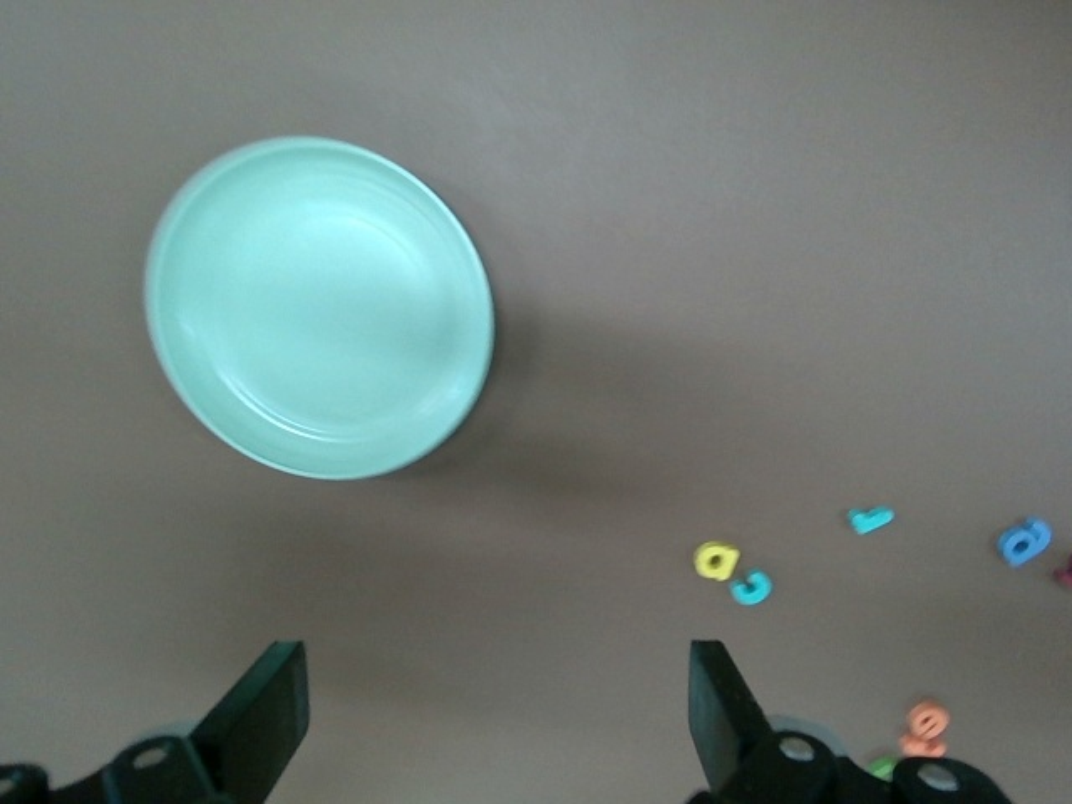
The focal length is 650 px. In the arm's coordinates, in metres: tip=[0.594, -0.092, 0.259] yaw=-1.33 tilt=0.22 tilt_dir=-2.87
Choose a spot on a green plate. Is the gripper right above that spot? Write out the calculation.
Green plate: at (319, 297)
Going straight down, the gripper lands at: (521, 380)
Gap right in the picture ≈ -0.121 m
Gap up in the picture ≈ 0.057 m
Picture right, in the arm's axes = (cos(yaw), sin(yaw)) = (cos(-1.33), sin(-1.33)) = (0.238, -0.971)
Picture up, in the arm's axes = (-sin(yaw), cos(yaw)) = (0.971, 0.238)
Move = gap right · picture right + gap up · picture up = -0.121 · (0.238, -0.971) + 0.057 · (0.971, 0.238) = (0.027, 0.131) m
Target = tip + move = (0.594, -0.092) + (0.027, 0.131) = (0.621, 0.039) m
Distance to move = √(0.027² + 0.131²) = 0.134 m
Lined up (within 0.02 m)? 0.134 ≥ 0.02, so no
